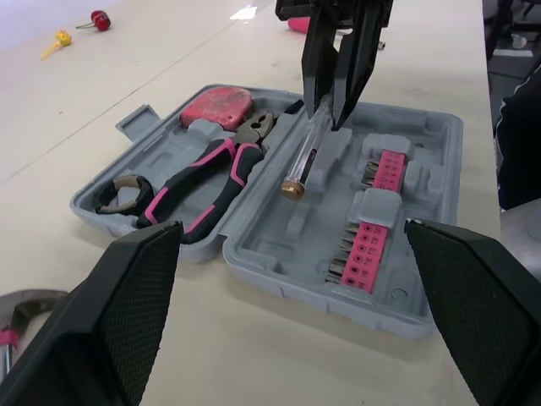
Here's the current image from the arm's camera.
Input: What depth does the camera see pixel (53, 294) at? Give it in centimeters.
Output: 20.0 centimetres
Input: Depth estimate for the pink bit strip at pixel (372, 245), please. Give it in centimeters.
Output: 18.3 centimetres
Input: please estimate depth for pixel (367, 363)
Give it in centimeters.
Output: 15.9 centimetres
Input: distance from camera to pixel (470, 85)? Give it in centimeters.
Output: 35.0 centimetres
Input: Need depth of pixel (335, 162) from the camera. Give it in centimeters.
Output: 24.9 centimetres
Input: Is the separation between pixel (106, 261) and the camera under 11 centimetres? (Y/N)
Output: Y
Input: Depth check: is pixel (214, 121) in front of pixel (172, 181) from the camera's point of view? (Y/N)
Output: N
